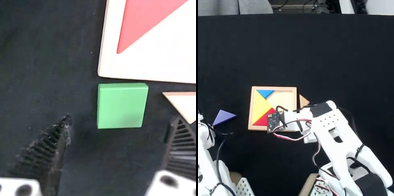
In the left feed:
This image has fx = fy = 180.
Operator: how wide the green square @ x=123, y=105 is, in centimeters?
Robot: Approximately 3.8 cm.
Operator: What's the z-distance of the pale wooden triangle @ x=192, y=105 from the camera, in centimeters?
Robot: Approximately 15.3 cm.
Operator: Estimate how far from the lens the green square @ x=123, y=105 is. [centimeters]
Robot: Approximately 14.3 cm.
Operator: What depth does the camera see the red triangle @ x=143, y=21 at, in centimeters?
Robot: Approximately 11.9 cm.
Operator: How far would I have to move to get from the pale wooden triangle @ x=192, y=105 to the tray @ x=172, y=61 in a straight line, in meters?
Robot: Approximately 0.045 m.
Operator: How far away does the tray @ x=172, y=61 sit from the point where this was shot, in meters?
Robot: Approximately 0.135 m.
